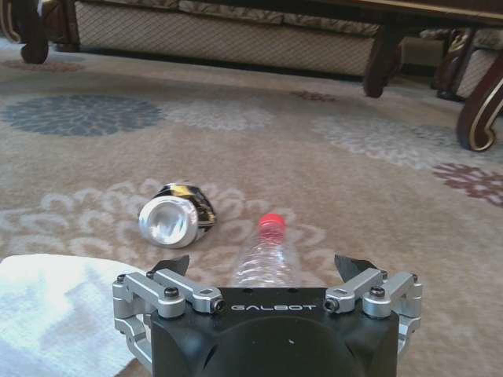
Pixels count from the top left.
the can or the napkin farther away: can
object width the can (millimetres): 89
